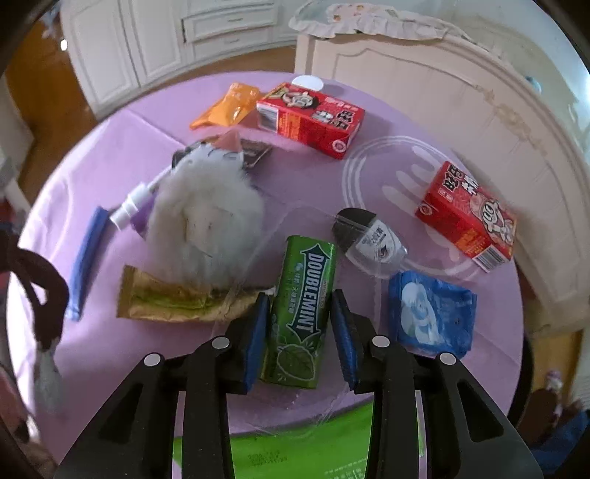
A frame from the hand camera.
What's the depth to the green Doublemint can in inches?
About 4.3 inches

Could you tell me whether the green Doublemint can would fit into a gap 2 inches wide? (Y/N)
Y

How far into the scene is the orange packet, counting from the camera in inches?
About 6.6 inches

